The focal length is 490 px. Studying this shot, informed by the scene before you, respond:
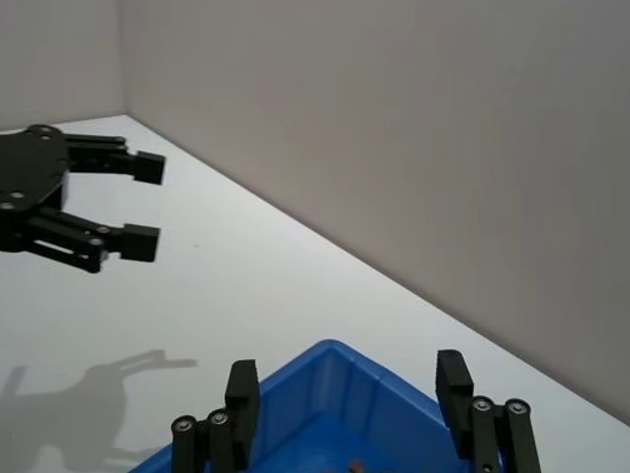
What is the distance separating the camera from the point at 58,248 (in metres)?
0.25

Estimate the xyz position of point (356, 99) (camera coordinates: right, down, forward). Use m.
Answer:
(0.045, -0.148, 0.534)

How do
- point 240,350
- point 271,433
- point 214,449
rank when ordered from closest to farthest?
point 214,449
point 271,433
point 240,350

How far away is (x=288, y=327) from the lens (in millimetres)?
476

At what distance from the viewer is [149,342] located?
443 millimetres

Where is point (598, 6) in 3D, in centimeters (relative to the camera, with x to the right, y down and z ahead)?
(20.3, -16.5, 34.7)

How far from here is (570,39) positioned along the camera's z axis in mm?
365

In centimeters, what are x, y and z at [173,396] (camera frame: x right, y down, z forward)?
(-11.3, 12.8, 39.4)

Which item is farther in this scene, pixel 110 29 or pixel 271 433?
pixel 110 29

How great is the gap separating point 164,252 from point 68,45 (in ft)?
1.54

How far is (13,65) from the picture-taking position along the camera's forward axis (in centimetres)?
77.6

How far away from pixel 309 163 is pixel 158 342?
0.946 feet

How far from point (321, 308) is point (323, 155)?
0.19 metres

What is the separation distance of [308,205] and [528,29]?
0.34 meters

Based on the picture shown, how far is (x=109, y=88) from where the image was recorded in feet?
2.91

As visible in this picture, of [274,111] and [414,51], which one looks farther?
[274,111]

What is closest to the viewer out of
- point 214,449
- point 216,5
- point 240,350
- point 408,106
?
point 214,449

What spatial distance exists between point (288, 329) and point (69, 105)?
633 mm

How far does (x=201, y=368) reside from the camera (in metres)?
0.42

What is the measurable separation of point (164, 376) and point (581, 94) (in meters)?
0.40

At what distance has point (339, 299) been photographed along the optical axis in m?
0.52

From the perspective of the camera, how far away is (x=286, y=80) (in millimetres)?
604

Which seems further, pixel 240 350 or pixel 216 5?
pixel 216 5
